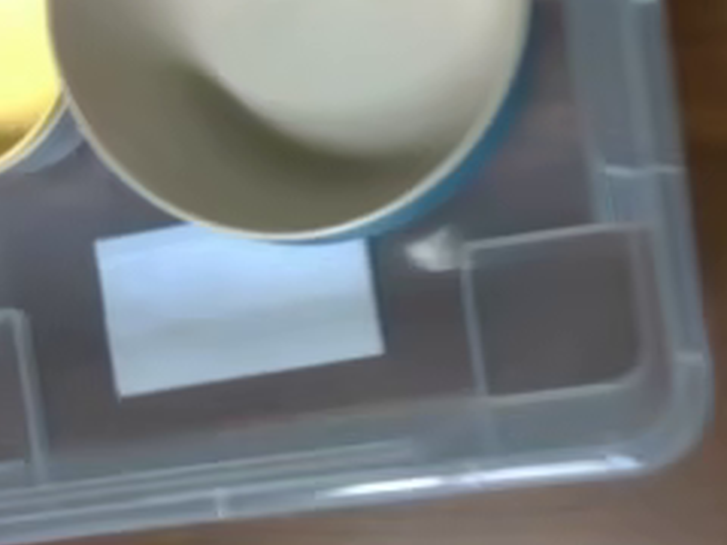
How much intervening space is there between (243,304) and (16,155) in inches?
4.10

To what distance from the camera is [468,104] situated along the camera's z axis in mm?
392

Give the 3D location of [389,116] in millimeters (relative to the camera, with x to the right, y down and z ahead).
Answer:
(13, -62, 412)

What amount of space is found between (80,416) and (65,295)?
5.5 cm

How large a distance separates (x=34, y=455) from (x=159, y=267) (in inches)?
4.15

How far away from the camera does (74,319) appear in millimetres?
486

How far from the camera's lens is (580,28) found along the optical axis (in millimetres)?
425

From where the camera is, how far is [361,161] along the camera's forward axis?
413 millimetres

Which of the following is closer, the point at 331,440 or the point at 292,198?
the point at 292,198

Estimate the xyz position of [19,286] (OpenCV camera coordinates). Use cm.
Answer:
(-15.1, 0.8, 49.5)

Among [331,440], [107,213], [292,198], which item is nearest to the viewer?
[292,198]

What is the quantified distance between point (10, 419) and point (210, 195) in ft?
0.59

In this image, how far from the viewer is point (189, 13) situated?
42.1cm

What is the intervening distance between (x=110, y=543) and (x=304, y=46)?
24.0 cm

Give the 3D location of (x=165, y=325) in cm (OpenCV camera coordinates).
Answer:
(-8.5, 2.5, 47.2)

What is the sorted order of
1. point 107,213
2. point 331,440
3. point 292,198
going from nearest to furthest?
point 292,198
point 331,440
point 107,213

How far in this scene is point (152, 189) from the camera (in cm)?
37.0

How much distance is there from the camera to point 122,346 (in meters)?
0.48

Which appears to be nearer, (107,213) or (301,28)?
(301,28)

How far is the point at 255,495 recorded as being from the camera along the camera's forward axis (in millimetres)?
305

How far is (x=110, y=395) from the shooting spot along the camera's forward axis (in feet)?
1.57
